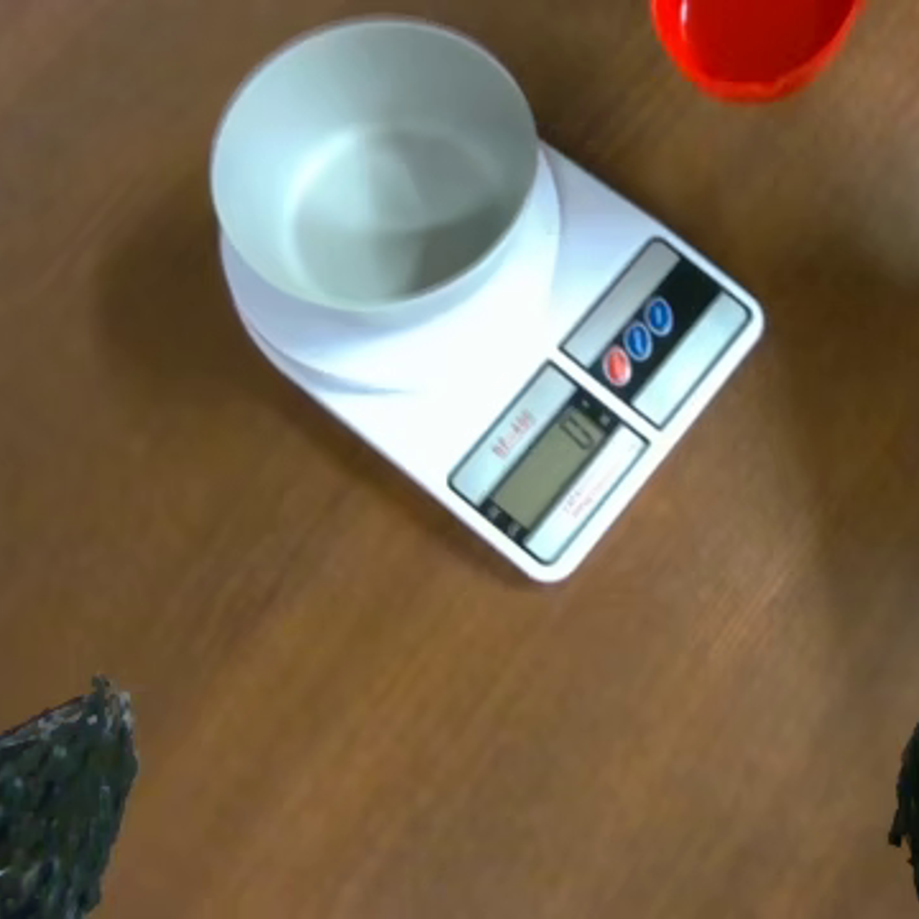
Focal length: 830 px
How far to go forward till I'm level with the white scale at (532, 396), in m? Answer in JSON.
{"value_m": 0.249}
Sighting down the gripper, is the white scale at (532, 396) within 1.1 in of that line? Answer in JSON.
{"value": false}
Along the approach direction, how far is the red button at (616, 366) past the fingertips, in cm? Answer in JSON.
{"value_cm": 25.9}
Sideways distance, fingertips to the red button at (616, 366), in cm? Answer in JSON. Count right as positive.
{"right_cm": 3.6}
